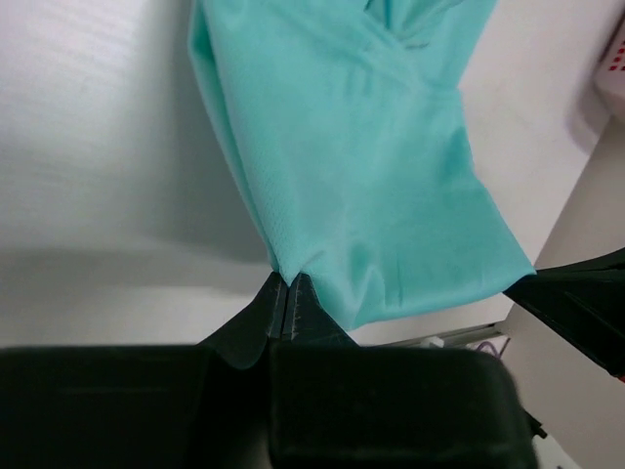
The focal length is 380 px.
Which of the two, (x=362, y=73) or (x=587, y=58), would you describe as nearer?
(x=362, y=73)

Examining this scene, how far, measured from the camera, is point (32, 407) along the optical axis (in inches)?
1.24

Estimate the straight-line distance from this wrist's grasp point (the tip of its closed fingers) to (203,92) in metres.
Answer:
0.10

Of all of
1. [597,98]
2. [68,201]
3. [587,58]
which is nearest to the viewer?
[68,201]

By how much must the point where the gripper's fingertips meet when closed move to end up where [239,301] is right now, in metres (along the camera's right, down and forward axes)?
(-0.041, 0.028, 0.124)

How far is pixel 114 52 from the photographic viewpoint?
6.47 inches

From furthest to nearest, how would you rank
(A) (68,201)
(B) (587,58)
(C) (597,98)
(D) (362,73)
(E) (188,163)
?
(C) (597,98)
(B) (587,58)
(D) (362,73)
(E) (188,163)
(A) (68,201)

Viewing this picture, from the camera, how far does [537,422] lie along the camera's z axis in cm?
51.9

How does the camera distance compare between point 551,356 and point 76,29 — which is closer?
point 76,29

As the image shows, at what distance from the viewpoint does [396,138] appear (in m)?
0.28

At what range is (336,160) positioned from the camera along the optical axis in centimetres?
24.9

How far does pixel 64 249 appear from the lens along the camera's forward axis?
0.19 m

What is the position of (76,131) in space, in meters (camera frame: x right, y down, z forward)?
(-0.101, -0.047, 0.168)

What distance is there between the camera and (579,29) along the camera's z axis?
42.0 cm

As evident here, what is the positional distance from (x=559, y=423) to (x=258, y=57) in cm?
80.7

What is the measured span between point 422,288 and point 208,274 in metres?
0.14

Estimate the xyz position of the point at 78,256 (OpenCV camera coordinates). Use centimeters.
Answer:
(-11.4, 0.9, 19.1)

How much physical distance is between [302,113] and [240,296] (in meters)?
0.13

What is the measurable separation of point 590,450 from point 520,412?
847 millimetres

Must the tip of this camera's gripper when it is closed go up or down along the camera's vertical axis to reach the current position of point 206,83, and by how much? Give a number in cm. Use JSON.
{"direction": "up", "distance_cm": 8.9}

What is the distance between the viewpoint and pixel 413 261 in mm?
261

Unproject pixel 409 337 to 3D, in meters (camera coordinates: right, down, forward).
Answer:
(0.132, 0.125, 0.483)

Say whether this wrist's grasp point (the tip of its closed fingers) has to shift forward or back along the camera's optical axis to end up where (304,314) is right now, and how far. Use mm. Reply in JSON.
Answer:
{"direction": "back", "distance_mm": 50}

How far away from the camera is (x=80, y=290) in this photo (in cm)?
19.9

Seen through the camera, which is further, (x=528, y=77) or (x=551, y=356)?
(x=551, y=356)

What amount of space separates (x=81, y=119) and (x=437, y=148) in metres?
0.25

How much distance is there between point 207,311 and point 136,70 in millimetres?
152
